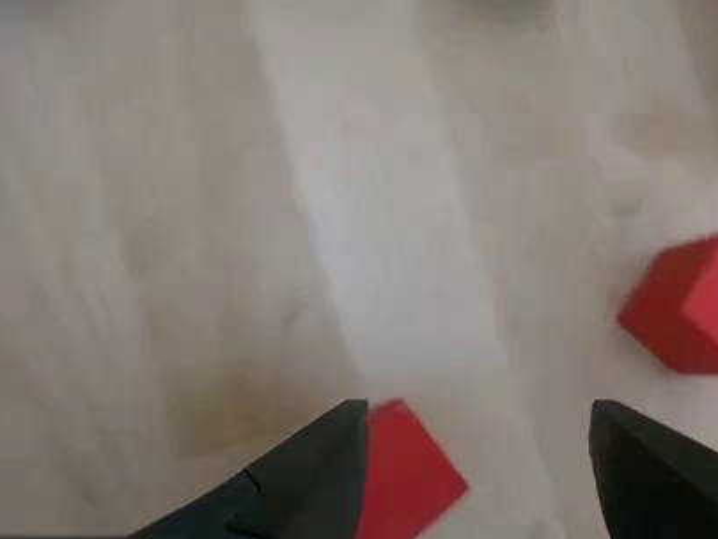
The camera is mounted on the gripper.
**Question:** Knock the red cube at <706, 305> into the red block at <410, 477>: which way does the red block at <410, 477> go on camera, right or left?
**Answer:** left

**Question:** Does the red cube at <706, 305> fall inside the left half of the frame?
**Answer:** no

**Question:** Which has less clearance from the photo's top edge, the red block at <410, 477> or the red cube at <706, 305>?
**Answer:** the red cube

